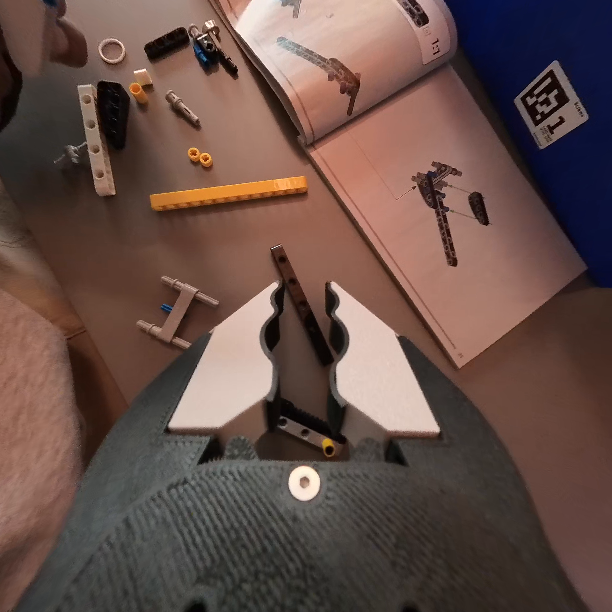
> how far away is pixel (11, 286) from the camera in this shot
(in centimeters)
17.7 centimetres
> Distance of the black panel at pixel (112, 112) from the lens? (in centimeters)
16.5 centimetres
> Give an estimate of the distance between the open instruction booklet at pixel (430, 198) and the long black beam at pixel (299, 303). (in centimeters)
12.0 centimetres
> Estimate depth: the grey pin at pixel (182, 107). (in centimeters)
16.9 centimetres
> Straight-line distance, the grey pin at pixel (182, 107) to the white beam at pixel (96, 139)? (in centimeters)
5.7 centimetres
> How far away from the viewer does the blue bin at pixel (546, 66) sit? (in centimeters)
15.4 centimetres
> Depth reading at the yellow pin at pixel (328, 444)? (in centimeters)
15.9 centimetres
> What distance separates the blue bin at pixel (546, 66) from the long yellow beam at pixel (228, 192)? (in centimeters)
20.7 centimetres
